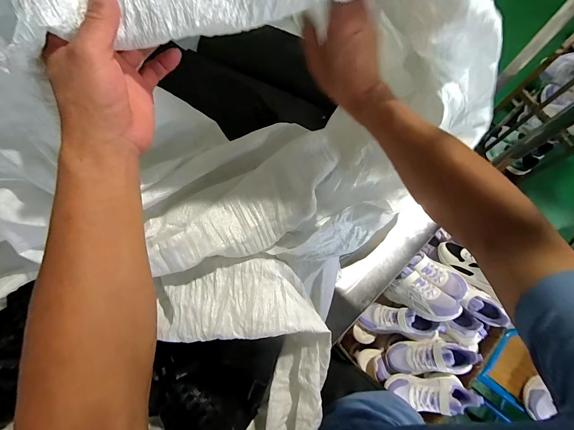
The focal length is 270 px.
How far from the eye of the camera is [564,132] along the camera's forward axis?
109.9 centimetres

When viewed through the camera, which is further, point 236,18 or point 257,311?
point 257,311

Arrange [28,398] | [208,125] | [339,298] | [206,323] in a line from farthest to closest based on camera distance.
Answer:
[339,298]
[208,125]
[206,323]
[28,398]

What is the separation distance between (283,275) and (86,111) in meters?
0.323

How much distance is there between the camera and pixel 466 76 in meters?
0.371

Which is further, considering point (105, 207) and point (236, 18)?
point (236, 18)

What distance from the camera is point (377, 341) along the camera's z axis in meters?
0.938

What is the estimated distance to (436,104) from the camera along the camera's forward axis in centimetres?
36.6

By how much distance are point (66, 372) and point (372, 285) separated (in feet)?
1.621

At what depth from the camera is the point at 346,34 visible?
0.922 feet

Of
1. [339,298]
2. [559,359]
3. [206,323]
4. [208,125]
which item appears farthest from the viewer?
[339,298]

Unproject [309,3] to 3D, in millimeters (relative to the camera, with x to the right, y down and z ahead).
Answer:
(20, -185, 235)

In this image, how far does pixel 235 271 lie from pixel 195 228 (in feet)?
0.296

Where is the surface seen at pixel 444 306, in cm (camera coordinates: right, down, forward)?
(44.8, 26.1, 77.1)

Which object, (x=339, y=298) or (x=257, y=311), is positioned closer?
(x=257, y=311)

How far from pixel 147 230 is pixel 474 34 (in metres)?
0.485

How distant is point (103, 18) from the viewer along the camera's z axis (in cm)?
20.4

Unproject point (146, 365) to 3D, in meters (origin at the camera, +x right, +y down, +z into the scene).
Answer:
(-0.113, 0.121, 0.218)

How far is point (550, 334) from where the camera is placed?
21.7 cm

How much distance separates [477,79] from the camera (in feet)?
1.383

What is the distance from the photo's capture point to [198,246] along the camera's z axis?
1.242 feet

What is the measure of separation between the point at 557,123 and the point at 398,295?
995 mm

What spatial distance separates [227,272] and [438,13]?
1.333ft
